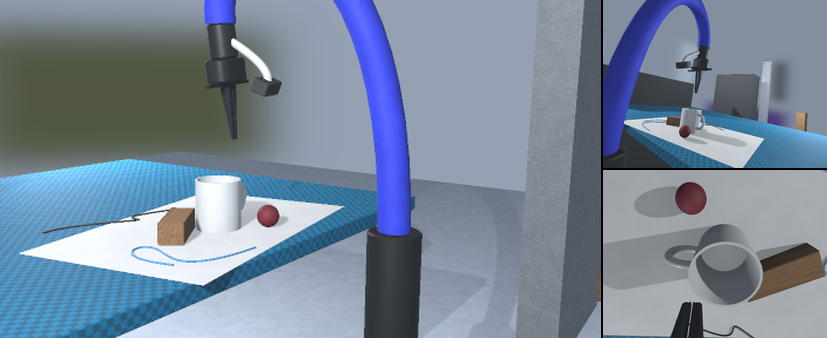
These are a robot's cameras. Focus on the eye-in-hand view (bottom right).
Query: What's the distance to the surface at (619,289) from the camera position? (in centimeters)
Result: I'd estimate 28.7 centimeters.
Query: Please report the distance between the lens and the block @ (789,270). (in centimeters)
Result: The block @ (789,270) sits about 22.1 centimeters away.
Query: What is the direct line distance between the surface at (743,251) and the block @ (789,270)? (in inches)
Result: The distance is about 2.8 inches.
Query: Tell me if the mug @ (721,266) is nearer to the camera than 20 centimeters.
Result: nope
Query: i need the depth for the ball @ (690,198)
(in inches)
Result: Roughly 7.4 inches from the viewpoint.
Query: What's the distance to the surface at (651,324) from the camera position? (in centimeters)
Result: 31.5 centimeters, roughly.
